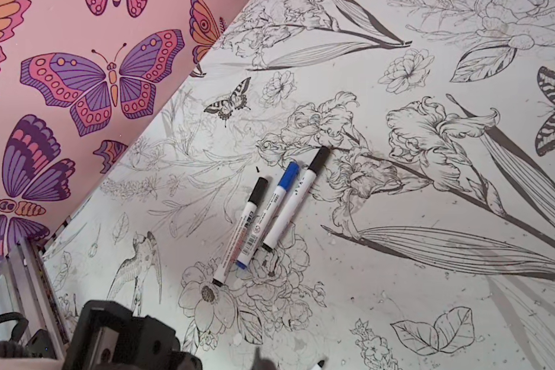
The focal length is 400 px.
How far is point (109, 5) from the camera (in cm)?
68.1
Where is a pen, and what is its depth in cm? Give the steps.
Pixel: (310, 175)
Edges: (264, 249), (327, 147)
Size in the image = √((327 - 264)² + (249 - 147)²) = 120 px
True size ≈ 13.8 cm
Distance from the camera = focal length · true size / size in the image = 400 · 13.8 / 120 = 46.0 cm
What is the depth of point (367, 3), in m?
0.581
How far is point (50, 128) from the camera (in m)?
0.707
